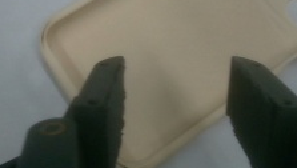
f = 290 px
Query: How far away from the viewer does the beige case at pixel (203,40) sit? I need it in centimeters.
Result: 14.8 centimeters
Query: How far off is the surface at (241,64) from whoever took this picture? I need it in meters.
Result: 0.091 meters
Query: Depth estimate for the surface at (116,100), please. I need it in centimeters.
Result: 8.4 centimeters
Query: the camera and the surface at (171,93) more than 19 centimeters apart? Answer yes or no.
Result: no
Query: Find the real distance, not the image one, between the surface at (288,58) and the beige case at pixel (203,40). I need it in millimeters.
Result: 48 millimeters
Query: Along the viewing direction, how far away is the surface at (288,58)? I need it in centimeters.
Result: 15.3 centimeters
